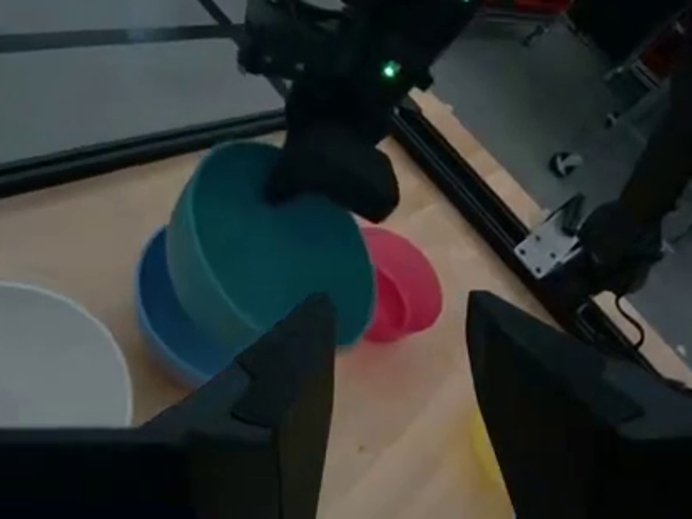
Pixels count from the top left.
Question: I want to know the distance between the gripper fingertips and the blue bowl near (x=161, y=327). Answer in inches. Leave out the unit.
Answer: 11.4

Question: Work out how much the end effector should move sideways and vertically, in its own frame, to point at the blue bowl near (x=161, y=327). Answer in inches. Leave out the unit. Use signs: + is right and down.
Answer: [-5.5, 5.2]

